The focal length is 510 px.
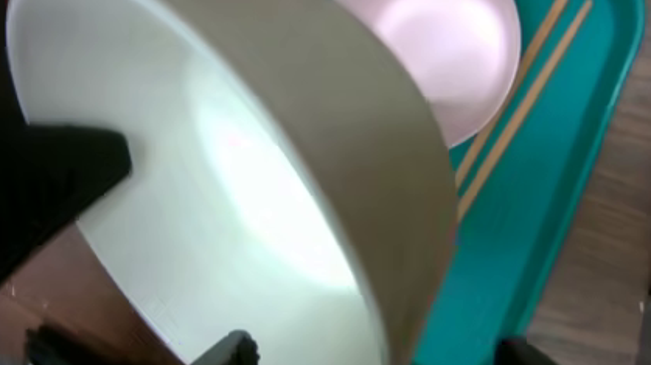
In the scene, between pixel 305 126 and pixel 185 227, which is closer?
pixel 305 126

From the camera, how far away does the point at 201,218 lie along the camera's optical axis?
0.17 metres

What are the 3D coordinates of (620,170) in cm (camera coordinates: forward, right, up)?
(27.7, 17.1, 0.7)

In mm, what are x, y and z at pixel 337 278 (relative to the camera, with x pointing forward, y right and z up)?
(151, 4, -29)

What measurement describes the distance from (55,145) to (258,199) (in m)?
0.06

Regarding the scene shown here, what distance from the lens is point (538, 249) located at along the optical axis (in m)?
0.30

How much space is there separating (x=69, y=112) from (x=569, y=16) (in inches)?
10.34

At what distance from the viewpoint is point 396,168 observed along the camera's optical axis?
0.09 metres

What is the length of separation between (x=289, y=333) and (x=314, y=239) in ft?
0.09

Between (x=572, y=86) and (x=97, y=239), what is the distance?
0.26 metres

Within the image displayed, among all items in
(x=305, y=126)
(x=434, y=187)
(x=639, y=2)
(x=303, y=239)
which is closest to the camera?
(x=305, y=126)

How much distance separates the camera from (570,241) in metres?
0.29

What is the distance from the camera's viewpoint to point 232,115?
15.4 cm

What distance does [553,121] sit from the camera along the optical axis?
0.29 m

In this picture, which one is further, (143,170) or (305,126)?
(143,170)

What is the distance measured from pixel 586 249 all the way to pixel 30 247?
27.9 cm

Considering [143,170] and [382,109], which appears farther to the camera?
[143,170]

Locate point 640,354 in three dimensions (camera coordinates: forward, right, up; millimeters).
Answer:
(275, 182, -100)

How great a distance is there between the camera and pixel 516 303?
12.11 inches

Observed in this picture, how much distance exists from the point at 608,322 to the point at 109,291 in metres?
0.43

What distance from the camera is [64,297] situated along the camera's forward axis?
53.9cm

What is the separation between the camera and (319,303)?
0.15 m

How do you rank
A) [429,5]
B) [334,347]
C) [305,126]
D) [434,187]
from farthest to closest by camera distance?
[429,5], [334,347], [434,187], [305,126]
